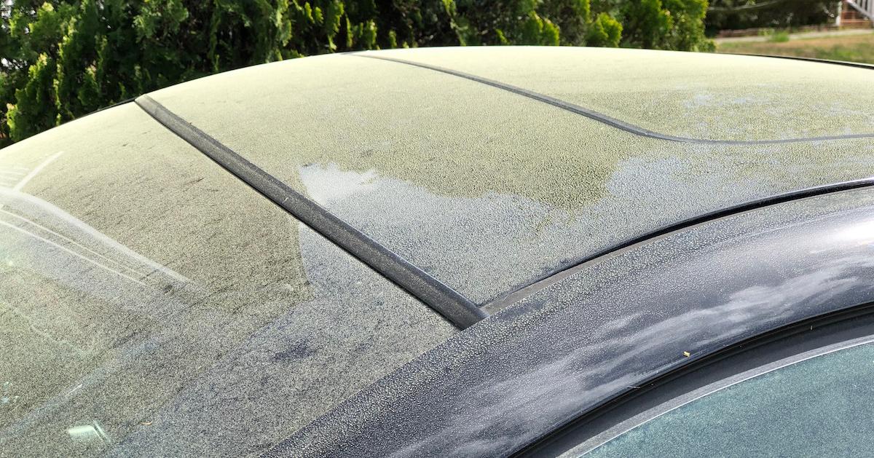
Operator: what is distance of the black rubber seal at (x=324, y=221) to the camera
Robot: About 1.91 m.
